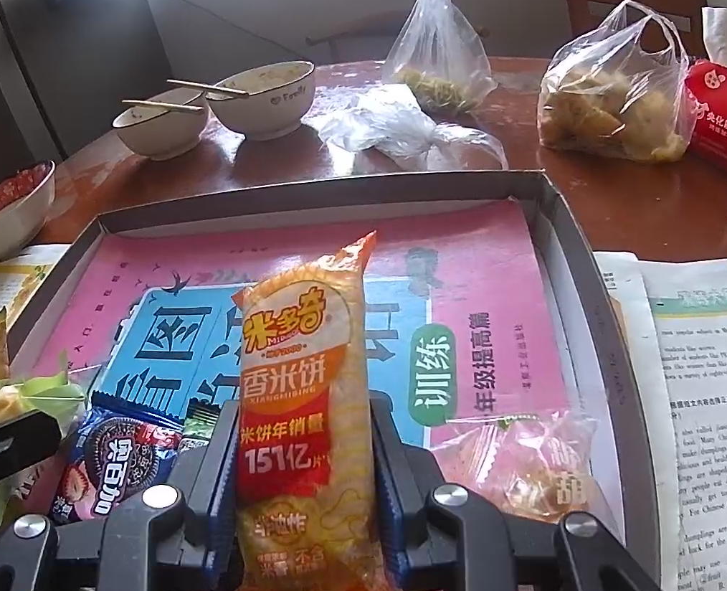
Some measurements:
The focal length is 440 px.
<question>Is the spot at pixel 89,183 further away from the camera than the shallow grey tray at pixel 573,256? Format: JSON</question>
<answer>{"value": true}</answer>
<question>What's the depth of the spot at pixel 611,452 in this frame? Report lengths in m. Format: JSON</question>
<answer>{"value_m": 0.133}</answer>
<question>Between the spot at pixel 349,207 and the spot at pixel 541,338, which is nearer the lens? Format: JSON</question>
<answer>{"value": "spot at pixel 541,338"}</answer>
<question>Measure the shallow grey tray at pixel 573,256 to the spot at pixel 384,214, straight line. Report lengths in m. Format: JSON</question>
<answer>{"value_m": 0.114}</answer>
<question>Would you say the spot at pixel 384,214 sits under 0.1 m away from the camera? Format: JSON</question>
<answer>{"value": false}</answer>
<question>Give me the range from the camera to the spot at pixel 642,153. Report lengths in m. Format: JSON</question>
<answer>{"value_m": 0.296}</answer>
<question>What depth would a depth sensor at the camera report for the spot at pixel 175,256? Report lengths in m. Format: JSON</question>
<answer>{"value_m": 0.268}</answer>
